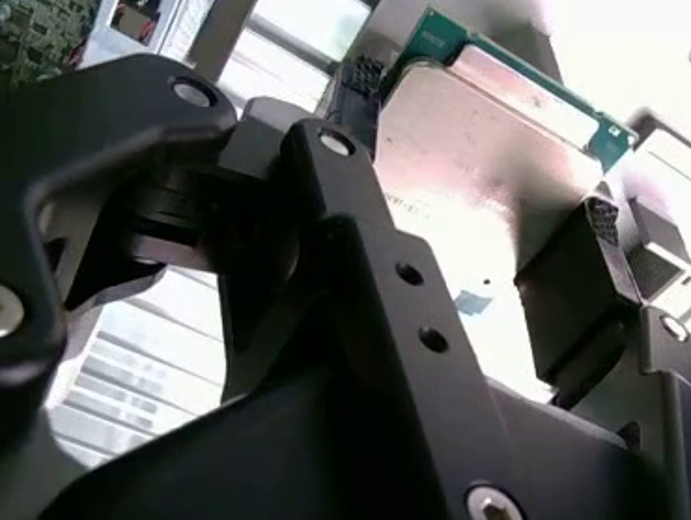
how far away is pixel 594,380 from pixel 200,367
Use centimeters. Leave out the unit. 35.4
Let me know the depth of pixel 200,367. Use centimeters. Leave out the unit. 45.6
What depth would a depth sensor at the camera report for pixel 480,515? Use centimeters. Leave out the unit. 6.5
